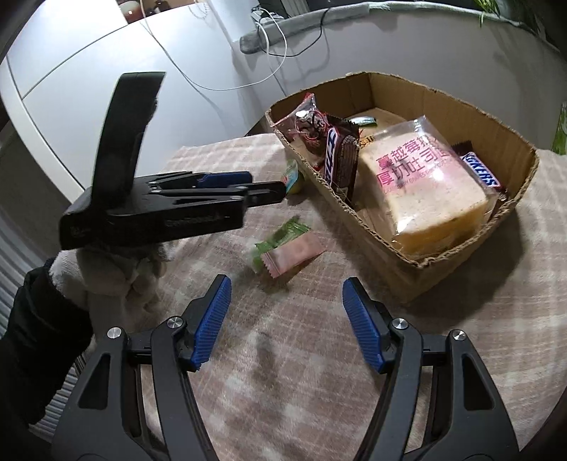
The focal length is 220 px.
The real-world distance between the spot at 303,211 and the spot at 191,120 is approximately 48.0 cm.
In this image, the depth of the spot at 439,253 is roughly 11.7 cm.
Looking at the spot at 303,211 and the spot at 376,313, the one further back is the spot at 303,211.
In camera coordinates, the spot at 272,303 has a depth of 15.8 cm.
